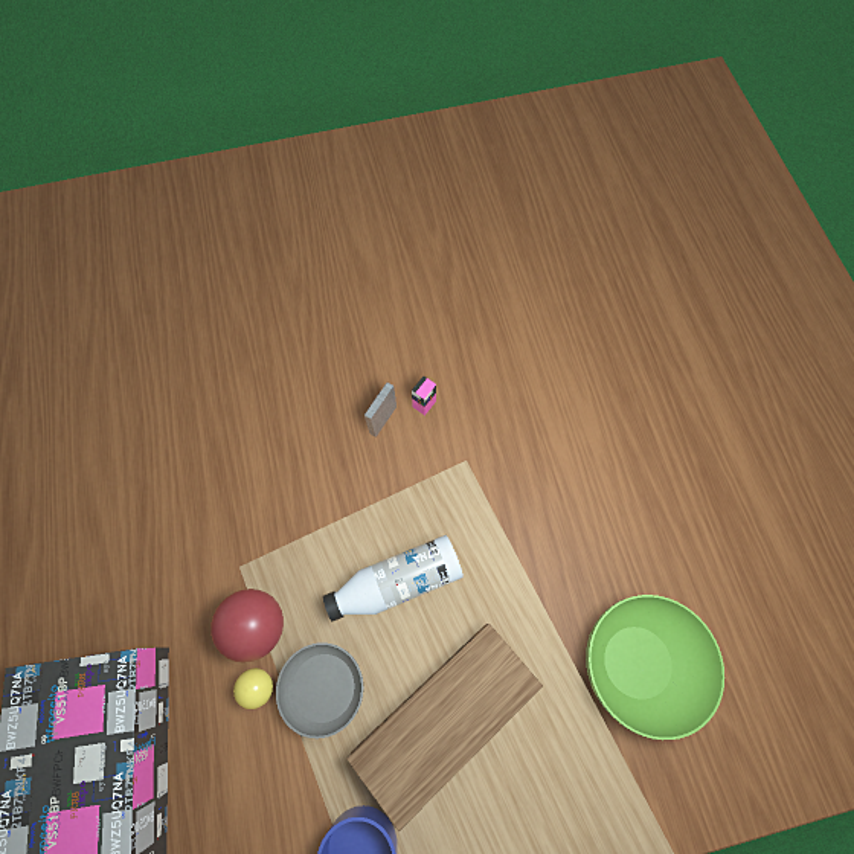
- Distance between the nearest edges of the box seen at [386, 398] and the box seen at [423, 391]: 2.1 centimeters
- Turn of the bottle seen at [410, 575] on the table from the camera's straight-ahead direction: 69 degrees
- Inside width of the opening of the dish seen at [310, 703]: 8.8 centimeters
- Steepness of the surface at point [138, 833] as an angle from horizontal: 89 degrees
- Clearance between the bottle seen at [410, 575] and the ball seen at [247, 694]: 8.5 centimeters
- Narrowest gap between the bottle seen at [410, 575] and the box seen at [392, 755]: 5.5 centimeters
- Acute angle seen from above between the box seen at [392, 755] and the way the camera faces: 50 degrees
